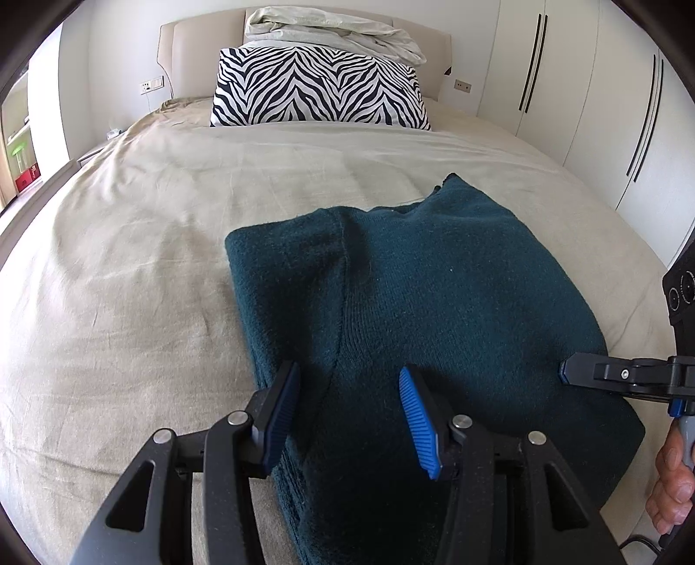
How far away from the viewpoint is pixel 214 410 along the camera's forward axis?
0.370 ft

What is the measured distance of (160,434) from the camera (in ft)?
0.198

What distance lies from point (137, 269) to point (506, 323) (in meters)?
0.255

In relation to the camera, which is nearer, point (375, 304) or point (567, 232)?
point (375, 304)

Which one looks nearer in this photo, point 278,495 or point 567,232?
point 278,495

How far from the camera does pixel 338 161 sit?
311 mm

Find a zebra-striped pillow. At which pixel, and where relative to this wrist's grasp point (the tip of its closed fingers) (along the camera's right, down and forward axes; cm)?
(321,88), offset (-6.6, -56.3, 37.8)

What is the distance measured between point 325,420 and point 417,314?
0.067 meters

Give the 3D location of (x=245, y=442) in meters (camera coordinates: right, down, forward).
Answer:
(-0.030, 0.042, 0.066)

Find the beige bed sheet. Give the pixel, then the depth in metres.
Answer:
[130,260], 0.164 metres

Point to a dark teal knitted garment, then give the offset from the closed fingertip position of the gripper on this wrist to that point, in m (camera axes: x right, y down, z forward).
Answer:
(434, 296), offset (0.045, -0.037, 0.004)

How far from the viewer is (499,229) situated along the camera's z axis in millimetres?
166

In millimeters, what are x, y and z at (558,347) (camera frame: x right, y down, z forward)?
(124, 28, 120)

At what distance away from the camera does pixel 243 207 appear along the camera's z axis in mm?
229

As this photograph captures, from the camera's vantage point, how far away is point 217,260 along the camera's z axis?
0.181 meters

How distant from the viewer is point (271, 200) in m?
0.241

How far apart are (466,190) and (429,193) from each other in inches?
2.88

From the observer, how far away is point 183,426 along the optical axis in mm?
103

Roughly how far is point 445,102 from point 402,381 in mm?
2433

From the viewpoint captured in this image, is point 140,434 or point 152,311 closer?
point 140,434
